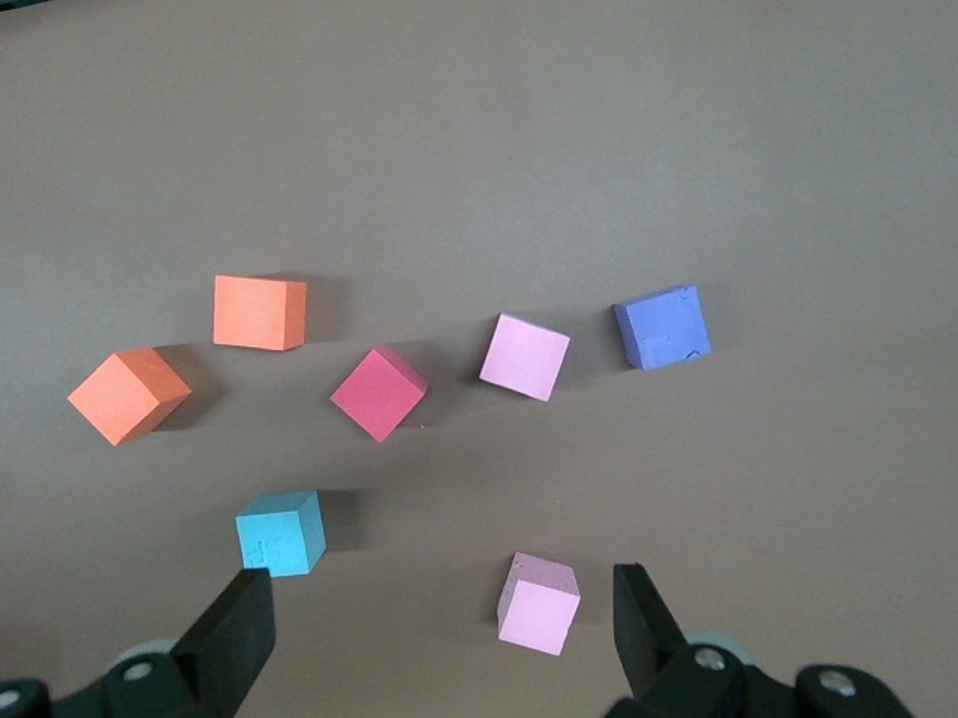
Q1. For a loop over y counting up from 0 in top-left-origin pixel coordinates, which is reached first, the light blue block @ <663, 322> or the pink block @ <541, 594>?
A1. the light blue block

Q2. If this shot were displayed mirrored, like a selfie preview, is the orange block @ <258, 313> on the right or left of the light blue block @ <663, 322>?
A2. right

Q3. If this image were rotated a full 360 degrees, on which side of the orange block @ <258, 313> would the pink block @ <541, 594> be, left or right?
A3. right

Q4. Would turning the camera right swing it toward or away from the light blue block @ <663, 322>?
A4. toward

